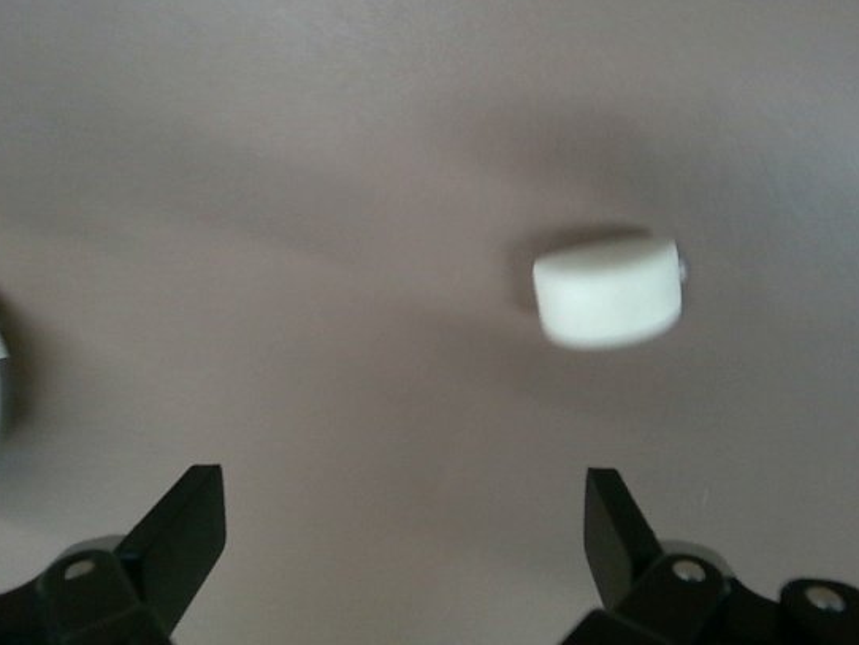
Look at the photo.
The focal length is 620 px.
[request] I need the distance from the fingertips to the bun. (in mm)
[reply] The bun is located 132 millimetres from the end effector's fingertips.
